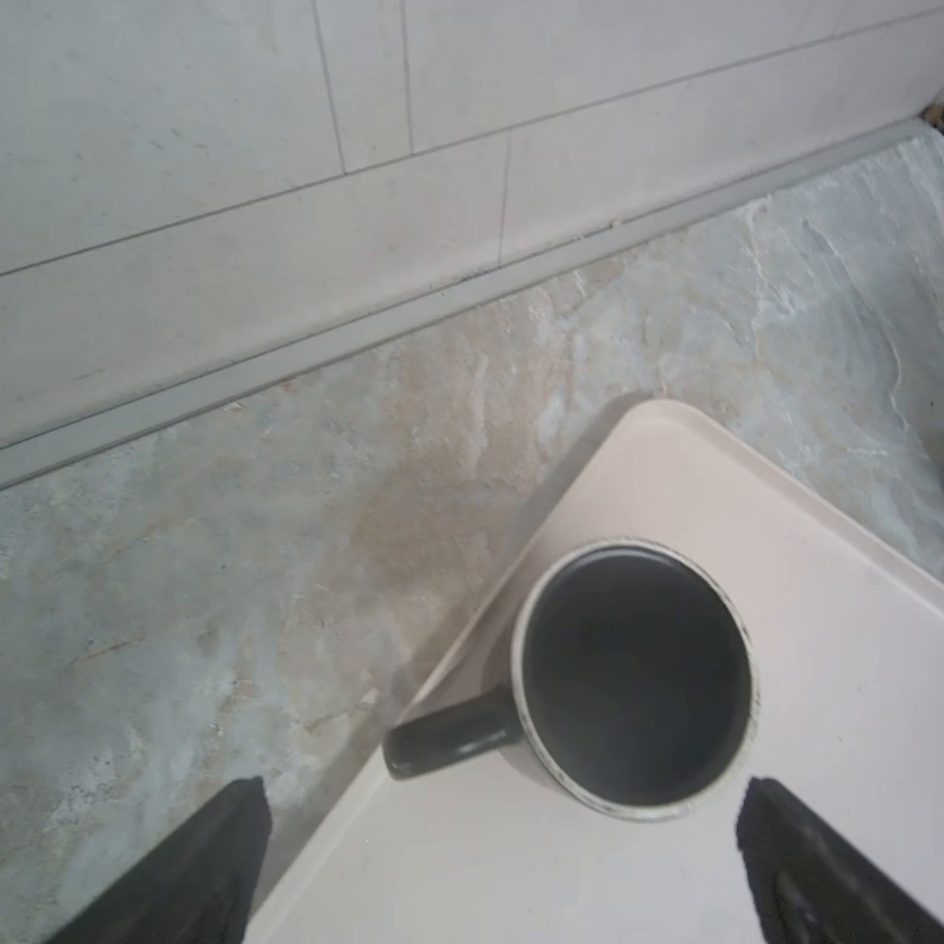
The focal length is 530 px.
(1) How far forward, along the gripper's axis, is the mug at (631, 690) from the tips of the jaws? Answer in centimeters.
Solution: The mug at (631, 690) is 6 cm ahead.
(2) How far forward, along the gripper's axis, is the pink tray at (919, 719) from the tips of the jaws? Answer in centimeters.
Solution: The pink tray at (919, 719) is 13 cm ahead.
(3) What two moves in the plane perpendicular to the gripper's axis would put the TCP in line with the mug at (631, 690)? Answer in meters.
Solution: You'd move 0.04 m right and 0.03 m down.
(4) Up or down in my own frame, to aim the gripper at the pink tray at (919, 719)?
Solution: Shift down.
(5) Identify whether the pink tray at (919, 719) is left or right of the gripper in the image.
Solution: Pretty sure it's right.
